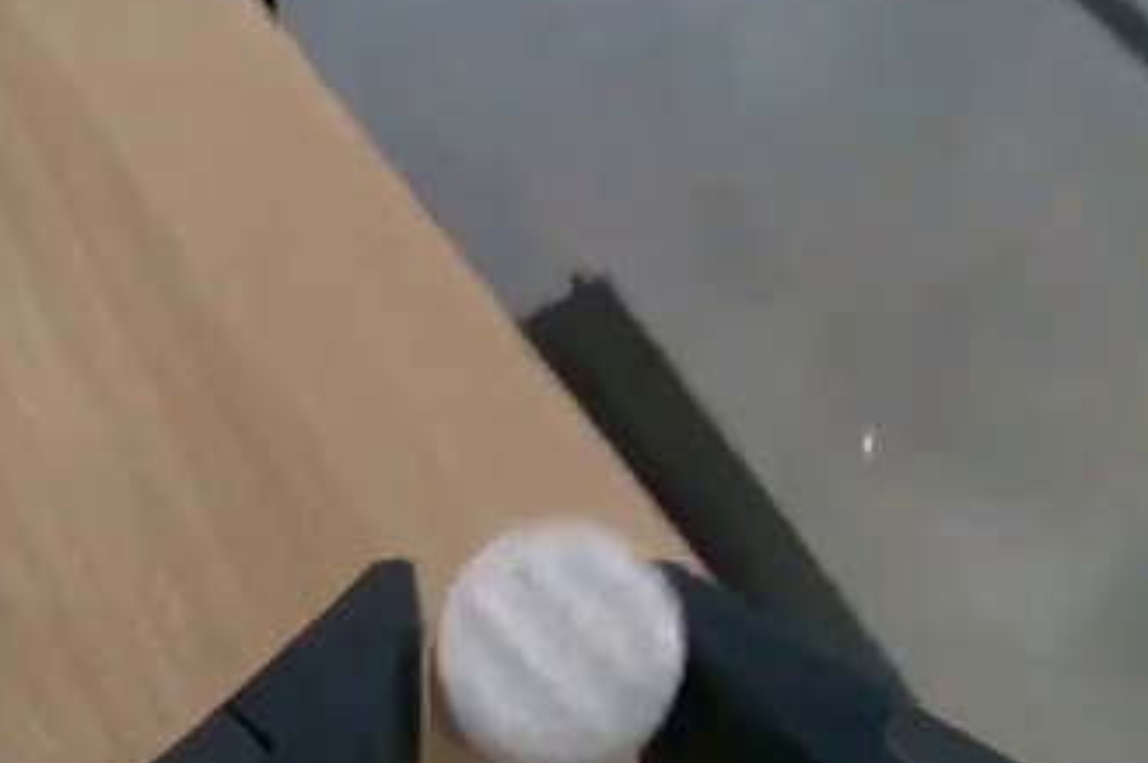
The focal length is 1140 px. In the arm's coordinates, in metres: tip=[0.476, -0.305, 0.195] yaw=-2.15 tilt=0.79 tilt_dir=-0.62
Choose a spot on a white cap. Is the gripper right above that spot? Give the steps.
White cap: at (561, 656)
Spot straight below the gripper: (541, 601)
Offset right in the picture ≈ -0.001 m
Offset up in the picture ≈ -0.011 m
Picture right, in the arm's axes = (cos(yaw), sin(yaw)) = (cos(-2.15), sin(-2.15)) = (-0.547, -0.837)
Picture up, in the arm's axes = (-sin(yaw), cos(yaw)) = (0.837, -0.547)
Move = offset right × picture right + offset up × picture up = -0.001 × (-0.547, -0.837) + (-0.011) × (0.837, -0.547) = (-0.009, 0.007) m
New position = tip + move = (0.476, -0.305) + (-0.009, 0.007) = (0.467, -0.298) m
Length of the move = √((-0.009)² + 0.007²) = 0.011 m
Lined up (within 0.02 m)? 0.011 < 0.02, so yes
